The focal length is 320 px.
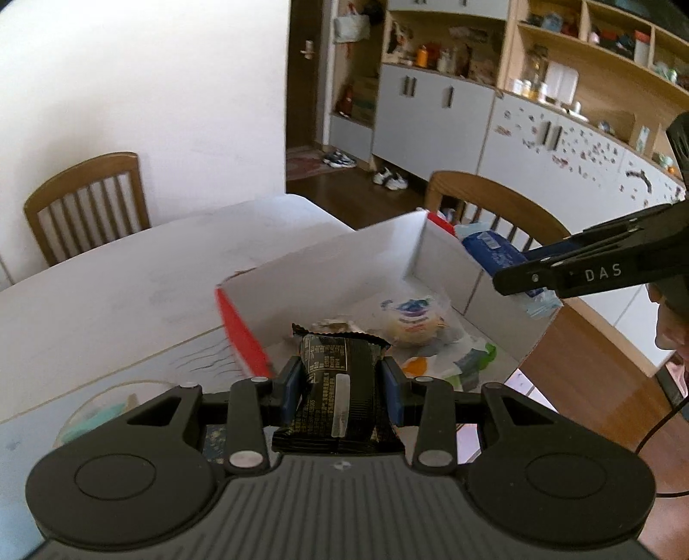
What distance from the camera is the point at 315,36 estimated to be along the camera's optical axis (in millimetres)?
2315

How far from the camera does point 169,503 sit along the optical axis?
0.042m

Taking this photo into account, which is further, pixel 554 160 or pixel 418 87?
pixel 418 87

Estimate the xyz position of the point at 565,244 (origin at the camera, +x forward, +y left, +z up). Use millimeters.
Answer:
(195, -165, 32)

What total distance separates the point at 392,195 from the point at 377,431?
8.047 feet

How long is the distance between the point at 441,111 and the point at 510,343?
198.5 centimetres

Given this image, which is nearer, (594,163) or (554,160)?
(594,163)

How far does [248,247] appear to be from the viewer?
1.623 feet

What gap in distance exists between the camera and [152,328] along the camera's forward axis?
0.356 m

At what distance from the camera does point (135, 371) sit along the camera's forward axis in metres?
0.307

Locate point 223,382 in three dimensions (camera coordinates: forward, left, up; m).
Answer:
(0.317, 0.126, -0.101)

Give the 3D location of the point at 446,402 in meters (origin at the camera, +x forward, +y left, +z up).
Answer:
(0.085, -0.030, -0.033)

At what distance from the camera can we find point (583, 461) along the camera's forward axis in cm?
4.7

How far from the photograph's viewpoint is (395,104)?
212.0 cm

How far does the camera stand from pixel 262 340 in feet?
1.102

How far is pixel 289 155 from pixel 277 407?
119.74 inches

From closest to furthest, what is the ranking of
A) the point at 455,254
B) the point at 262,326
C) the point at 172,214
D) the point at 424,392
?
1. the point at 424,392
2. the point at 262,326
3. the point at 455,254
4. the point at 172,214

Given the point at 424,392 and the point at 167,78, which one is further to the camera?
the point at 167,78

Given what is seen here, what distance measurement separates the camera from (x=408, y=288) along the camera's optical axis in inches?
17.45

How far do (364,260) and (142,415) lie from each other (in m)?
0.321

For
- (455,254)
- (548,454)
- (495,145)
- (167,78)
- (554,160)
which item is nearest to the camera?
(548,454)

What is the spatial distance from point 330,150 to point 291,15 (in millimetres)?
1433

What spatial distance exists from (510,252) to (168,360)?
362mm
